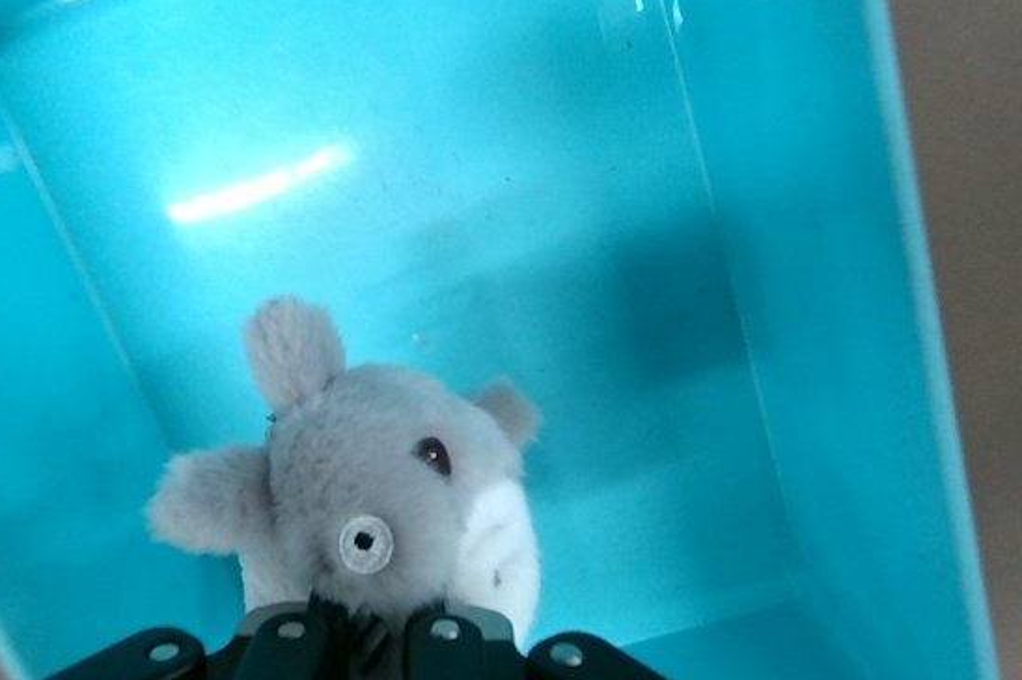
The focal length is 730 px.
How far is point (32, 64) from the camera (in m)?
0.240
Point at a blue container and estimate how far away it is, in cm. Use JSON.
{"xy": [567, 131], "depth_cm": 23.9}
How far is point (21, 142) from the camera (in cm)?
24.6
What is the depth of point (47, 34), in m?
0.237
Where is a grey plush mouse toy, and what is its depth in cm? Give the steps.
Location: (377, 503)
Edge pixels: (326, 599), (418, 370)
Size in pixels = √((418 − 326)² + (599 − 370)²) = 247 px
Actual size ≈ 4.9 cm
Depth = focal length × actual size / size in pixels = 730 × 4.9 / 247 = 14.5 cm
